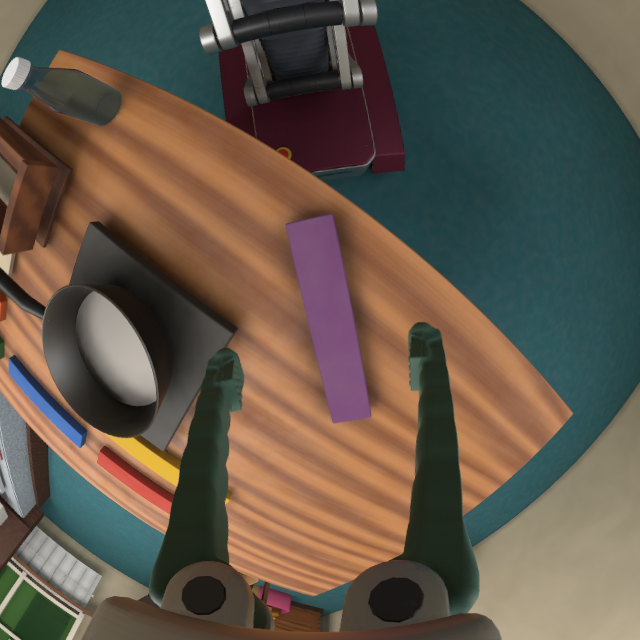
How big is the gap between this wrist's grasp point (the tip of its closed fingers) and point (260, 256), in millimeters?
159

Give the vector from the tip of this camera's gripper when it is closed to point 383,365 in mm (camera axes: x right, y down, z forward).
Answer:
(67, 30, 149)

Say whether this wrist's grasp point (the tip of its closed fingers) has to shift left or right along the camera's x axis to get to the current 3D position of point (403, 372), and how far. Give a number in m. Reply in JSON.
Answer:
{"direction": "right", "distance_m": 0.091}

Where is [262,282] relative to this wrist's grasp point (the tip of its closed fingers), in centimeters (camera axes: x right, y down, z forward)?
(-6.1, -5.8, 12.8)

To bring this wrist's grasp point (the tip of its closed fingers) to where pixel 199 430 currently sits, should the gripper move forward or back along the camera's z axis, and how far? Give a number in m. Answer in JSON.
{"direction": "back", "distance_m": 0.074}

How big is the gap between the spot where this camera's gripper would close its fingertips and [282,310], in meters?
0.145

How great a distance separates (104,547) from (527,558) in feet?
13.040

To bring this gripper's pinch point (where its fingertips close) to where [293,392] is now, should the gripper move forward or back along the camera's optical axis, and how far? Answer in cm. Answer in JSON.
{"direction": "forward", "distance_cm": 16.4}

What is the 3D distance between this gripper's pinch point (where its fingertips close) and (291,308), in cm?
14.2

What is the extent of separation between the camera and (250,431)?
1.170ft

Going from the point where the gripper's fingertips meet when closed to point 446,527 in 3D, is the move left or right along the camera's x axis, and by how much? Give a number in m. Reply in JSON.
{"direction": "right", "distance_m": 0.024}

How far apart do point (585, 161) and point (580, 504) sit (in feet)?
6.429

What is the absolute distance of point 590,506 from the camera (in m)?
1.050

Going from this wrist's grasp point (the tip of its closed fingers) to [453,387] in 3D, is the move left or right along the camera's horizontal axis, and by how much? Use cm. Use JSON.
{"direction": "right", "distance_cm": 15.6}

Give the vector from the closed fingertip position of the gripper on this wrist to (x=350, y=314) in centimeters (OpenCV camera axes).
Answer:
(2.7, -2.5, 11.5)

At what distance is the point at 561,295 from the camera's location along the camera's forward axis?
1059 mm

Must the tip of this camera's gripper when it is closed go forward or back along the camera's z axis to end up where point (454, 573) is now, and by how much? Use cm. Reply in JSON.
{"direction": "back", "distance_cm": 13.5}

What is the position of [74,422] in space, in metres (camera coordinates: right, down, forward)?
(-0.424, 0.177, 0.377)

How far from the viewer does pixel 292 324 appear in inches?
12.28

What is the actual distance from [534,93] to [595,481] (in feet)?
7.180
